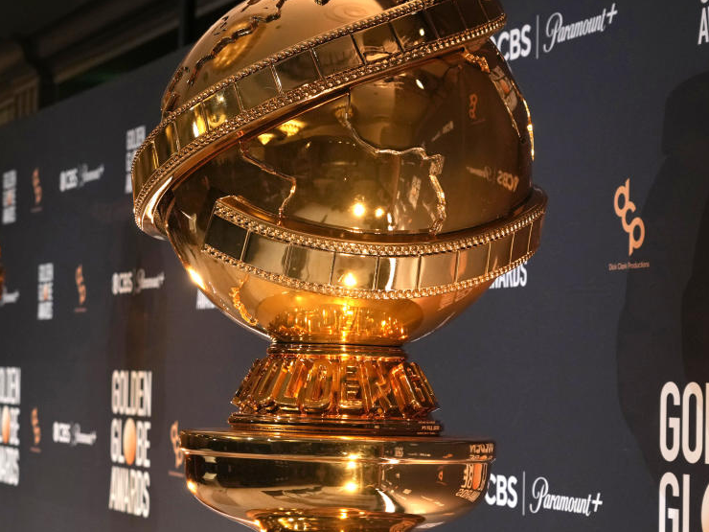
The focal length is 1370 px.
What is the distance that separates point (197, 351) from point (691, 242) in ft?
5.94

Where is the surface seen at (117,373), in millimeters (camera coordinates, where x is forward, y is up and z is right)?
(3980, -315, -697)

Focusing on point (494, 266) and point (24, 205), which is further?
point (24, 205)

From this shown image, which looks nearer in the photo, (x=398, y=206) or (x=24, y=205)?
(x=398, y=206)

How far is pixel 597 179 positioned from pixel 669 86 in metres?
0.19

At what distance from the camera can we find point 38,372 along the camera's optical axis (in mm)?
4609

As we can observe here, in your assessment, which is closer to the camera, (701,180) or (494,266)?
(494,266)

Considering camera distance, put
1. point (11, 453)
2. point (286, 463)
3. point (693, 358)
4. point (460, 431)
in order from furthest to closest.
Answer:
point (11, 453) > point (460, 431) > point (693, 358) > point (286, 463)

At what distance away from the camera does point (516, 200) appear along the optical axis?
1.15 metres

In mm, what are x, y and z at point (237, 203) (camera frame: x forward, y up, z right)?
(1100, 50, -95)

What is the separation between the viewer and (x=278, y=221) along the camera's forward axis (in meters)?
1.09

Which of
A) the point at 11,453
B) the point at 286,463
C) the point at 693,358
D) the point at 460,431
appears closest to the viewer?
the point at 286,463

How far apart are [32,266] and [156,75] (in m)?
1.33

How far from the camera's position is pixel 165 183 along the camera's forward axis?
1147 mm

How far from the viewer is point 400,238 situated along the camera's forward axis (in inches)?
42.9

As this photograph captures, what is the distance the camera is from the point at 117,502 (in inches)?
154

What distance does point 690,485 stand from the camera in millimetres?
1834

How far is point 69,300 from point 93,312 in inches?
9.3

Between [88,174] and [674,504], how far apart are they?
2.75 m

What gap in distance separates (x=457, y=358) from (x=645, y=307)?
1.70 ft

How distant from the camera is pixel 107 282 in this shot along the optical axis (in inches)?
161

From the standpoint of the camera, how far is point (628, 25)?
2030 mm

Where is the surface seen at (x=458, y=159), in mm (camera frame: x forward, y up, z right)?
(1103, 85, 83)
